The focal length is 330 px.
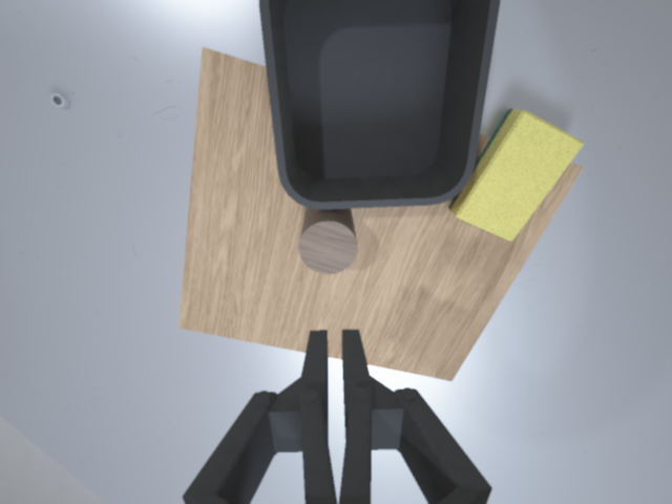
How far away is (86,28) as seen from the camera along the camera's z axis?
0.805 ft

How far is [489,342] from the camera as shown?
0.393m

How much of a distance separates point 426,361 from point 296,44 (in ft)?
1.182

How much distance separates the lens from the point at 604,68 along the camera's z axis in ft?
0.865

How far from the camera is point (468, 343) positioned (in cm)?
39.2

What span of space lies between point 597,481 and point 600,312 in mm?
360

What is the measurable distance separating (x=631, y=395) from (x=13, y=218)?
29.44 inches

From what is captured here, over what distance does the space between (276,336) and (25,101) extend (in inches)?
12.17

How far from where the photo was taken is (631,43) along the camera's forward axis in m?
0.256

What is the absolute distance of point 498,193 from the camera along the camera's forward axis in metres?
0.283

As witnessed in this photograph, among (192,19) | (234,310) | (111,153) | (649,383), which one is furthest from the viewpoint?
(649,383)

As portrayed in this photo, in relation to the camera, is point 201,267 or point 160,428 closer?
point 201,267

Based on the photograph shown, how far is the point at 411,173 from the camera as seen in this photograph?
11.64 inches

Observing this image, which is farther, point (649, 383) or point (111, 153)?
point (649, 383)

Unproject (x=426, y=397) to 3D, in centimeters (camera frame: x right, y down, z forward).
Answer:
(12.0, 19.2, 43.4)

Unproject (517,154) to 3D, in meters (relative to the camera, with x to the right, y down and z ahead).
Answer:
(0.148, -0.079, 0.268)

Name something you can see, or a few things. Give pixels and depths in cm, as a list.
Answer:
- bin [376, 98]: 26.7 cm
- nut [56, 101]: 26.5 cm
- cylinder [328, 239]: 25.0 cm
- sponge [515, 173]: 27.5 cm

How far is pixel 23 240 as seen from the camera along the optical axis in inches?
12.68
